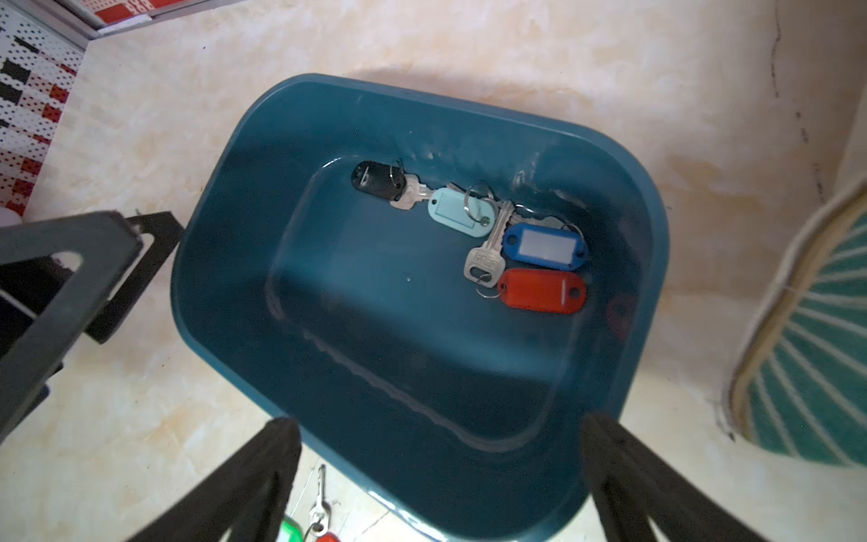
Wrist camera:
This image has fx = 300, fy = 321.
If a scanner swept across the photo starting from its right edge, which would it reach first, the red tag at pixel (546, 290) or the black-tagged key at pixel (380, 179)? the red tag
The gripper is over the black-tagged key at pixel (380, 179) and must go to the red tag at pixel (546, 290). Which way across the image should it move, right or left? right
